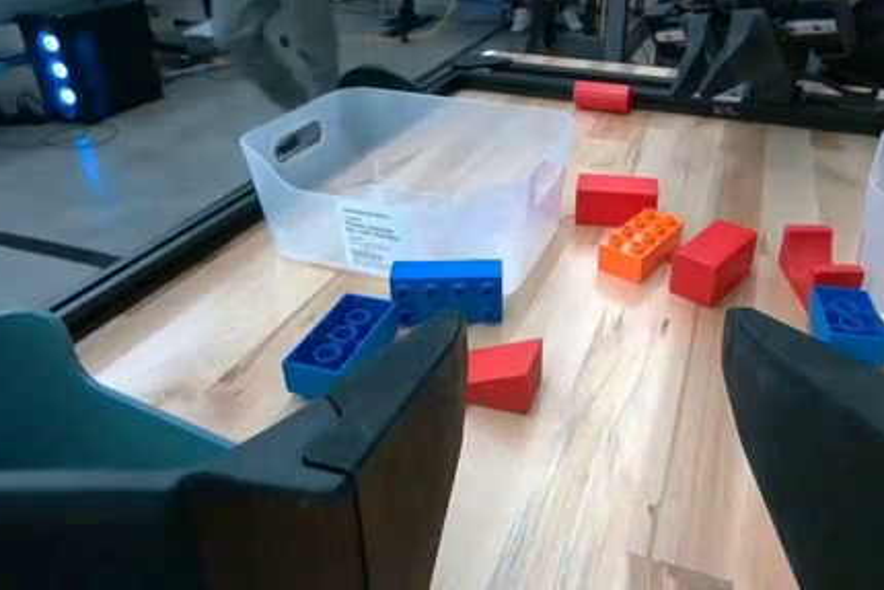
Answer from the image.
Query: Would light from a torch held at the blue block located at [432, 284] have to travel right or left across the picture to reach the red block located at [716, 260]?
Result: Right
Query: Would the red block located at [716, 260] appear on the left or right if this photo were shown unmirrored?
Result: Right
